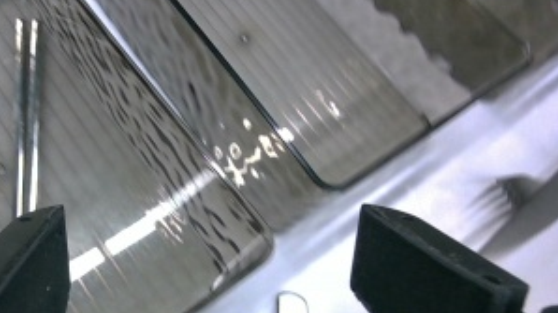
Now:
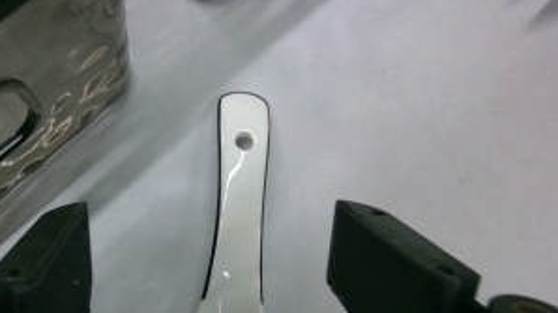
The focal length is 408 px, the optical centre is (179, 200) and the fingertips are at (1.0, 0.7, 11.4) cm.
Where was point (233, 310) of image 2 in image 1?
out of view
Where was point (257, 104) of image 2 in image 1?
[300, 301]
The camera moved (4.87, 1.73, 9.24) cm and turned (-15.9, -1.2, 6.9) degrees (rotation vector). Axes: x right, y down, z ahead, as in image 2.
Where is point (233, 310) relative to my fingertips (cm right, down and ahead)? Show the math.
Match in image 1: out of view, so can't triangulate
Estimated depth: about 13.1 cm
Right of the camera = (x - centre x) * depth / focal length = (233 - 179) * 13.1 / 408 = 1.7 cm
Down from the camera = (y - centre y) * depth / focal length = (310 - 200) * 13.1 / 408 = 3.5 cm
Offset = (right, down, depth) - fingertips = (1.7, 3.5, 13.1) - (1.0, 0.7, 11.4) = (0.7, 2.8, 1.7) cm
If I closed now, would that point be between the fingertips? no
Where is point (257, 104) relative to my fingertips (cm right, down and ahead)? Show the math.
Match in image 1: (300, 301)
Lens distortion: small
Corrected for the turn = (300, 301) rotated by (15.9, 1.2, -6.9) degrees = (311, 171)
Shift in y = 171 - 104 = 67 px
Pixels from centre = 171 - 200 = -29 px
Depth = (focal length * move down - pixels from centre * move ahead) / shift = (408 * 1.73 - (-29) * 9.24) / 67 = (705.84 - (-267.96)) / 67 = 973.8 / 67 = 14.5 cm
Right of the camera = (x - centre x) * depth / focal length = (257 - 179) * 14.5 / 408 = 2.8 cm
Down from the camera = (y - centre y) * depth / focal length = (104 - 200) * 14.5 / 408 = -3.4 cm
Offset = (right, down, depth) - fingertips = (2.8, -3.4, 14.5) - (1.0, 0.7, 11.4) = (1.8, -4.1, 3.1) cm
If I closed now, would that point be between the fingertips? no
